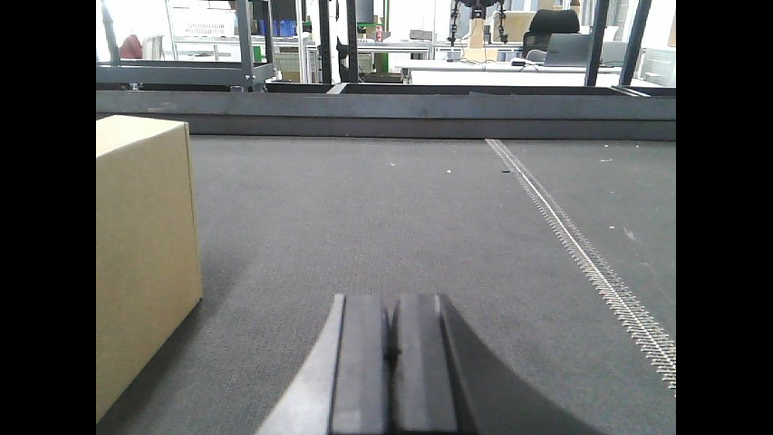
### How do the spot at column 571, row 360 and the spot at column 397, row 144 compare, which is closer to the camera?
the spot at column 571, row 360

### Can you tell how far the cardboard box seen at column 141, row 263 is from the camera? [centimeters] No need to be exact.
29 cm from the camera.

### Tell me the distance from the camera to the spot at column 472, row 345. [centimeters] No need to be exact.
About 9 cm.

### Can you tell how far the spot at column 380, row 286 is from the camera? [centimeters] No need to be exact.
It's about 40 cm away.

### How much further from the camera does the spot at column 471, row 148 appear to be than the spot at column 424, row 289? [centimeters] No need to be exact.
The spot at column 471, row 148 is farther by 45 cm.

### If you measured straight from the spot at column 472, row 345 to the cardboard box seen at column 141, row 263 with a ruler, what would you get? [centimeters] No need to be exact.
It comes to 27 cm.

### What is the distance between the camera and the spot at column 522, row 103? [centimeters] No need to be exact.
Approximately 89 cm.

